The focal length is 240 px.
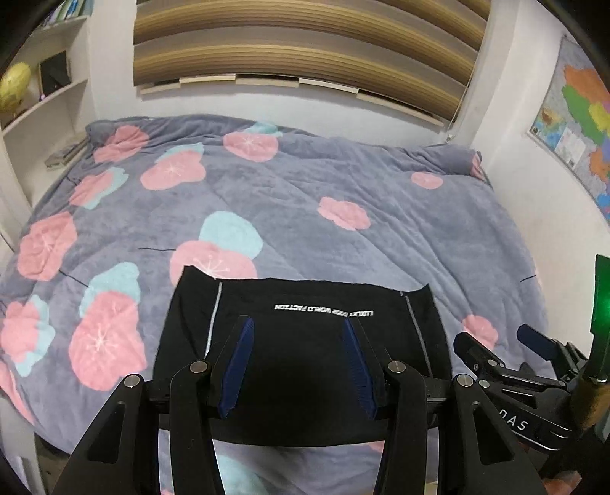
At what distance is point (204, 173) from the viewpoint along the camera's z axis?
68.1 cm

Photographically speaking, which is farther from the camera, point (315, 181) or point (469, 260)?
point (315, 181)

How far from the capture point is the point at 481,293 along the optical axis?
503 millimetres

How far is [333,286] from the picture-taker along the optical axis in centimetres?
44.9

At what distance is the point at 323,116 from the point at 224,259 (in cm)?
74.3

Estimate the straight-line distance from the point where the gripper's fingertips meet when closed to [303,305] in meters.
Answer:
0.298

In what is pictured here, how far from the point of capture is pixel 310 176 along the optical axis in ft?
2.495

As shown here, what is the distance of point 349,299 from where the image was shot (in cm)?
42.9

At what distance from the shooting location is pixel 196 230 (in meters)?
0.551

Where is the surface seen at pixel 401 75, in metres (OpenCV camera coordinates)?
(0.384, -0.705, 0.629)

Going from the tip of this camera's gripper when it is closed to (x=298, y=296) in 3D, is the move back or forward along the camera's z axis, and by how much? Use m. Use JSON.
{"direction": "forward", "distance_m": 0.304}

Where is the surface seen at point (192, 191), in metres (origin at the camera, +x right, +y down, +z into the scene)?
(-0.321, -0.205, 0.628)

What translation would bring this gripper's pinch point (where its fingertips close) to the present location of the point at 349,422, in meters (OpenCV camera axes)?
(0.080, 0.228, 0.179)

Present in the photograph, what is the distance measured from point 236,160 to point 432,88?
0.834 m

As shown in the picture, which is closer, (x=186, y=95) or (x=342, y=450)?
(x=342, y=450)

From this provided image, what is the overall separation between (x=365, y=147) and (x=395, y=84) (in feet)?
1.020

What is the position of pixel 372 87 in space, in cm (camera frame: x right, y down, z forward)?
(27.3, -65.7, 69.1)

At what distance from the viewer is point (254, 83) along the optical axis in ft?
2.284

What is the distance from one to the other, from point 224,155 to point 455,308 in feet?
2.860

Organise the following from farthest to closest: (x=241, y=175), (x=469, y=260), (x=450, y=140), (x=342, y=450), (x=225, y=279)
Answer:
(x=450, y=140) → (x=241, y=175) → (x=469, y=260) → (x=225, y=279) → (x=342, y=450)

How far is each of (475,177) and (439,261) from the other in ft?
1.571

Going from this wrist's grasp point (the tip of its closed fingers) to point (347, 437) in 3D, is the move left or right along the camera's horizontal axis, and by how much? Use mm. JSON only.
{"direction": "right", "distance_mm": 75}

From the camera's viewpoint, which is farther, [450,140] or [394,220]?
[450,140]

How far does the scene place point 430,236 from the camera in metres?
0.646

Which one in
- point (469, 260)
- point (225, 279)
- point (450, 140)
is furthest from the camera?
point (450, 140)

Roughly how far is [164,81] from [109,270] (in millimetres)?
790

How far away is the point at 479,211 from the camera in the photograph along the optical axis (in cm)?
58.1
